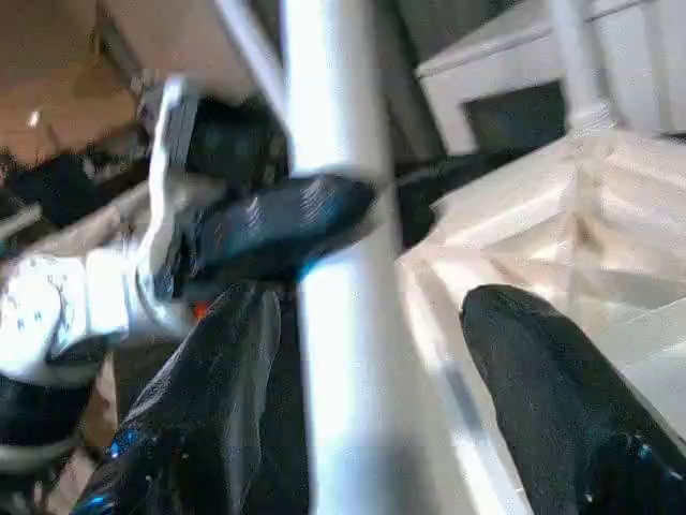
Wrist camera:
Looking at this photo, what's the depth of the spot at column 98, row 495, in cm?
Maybe 5 cm.
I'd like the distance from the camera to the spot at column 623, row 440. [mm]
It's roughly 61 mm from the lens.
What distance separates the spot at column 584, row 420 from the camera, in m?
I'd estimate 0.07 m.
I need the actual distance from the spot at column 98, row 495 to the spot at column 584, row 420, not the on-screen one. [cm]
Roughly 7 cm in a straight line.
